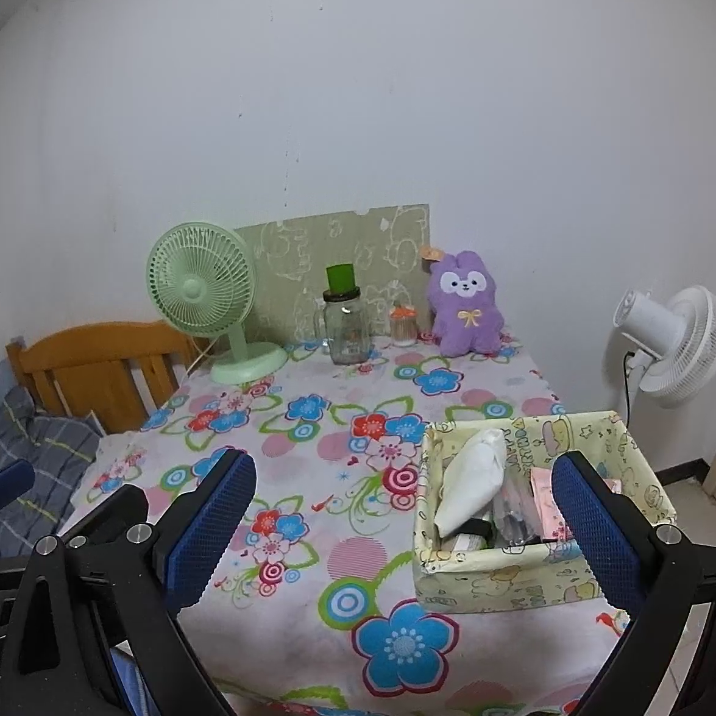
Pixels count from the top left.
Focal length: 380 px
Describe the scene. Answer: A table with a flowered cloth stands against a plain wall, holding a desk fan, a glass jar, a plush toy and a fabric storage box. Another fan stands to the right, and a wooden headboard with checked bedding is on the left. Two gripper fingers reach in from the bottom.
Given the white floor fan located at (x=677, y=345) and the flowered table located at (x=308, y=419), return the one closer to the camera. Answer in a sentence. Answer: From the camera's viewpoint, the closer of the white floor fan located at (x=677, y=345) and the flowered table located at (x=308, y=419) is the flowered table.
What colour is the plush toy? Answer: Purple
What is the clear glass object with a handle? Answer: A glass jar mug
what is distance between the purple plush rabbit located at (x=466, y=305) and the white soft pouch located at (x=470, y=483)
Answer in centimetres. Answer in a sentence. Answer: The segment joining the purple plush rabbit located at (x=466, y=305) and the white soft pouch located at (x=470, y=483) has a length of 46.9 cm.
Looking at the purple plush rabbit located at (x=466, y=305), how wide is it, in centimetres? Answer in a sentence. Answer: The purple plush rabbit located at (x=466, y=305) is approximately 12.5 cm in width.
